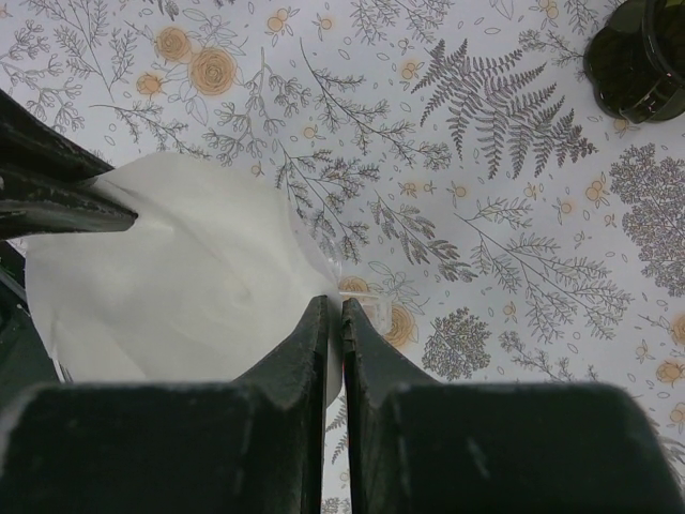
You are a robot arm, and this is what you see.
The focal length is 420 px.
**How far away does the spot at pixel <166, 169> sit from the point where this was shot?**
The spot at pixel <166, 169> has a depth from the camera of 134 millimeters.

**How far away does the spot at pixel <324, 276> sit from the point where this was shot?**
The spot at pixel <324, 276> has a depth from the camera of 137 millimeters.

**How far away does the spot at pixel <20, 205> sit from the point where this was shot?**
The spot at pixel <20, 205> has a depth from the camera of 109 millimeters.

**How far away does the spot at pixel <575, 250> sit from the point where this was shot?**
The spot at pixel <575, 250> has a depth from the camera of 346 millimeters.

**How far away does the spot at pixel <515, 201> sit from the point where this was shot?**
The spot at pixel <515, 201> has a depth from the camera of 346 millimeters.

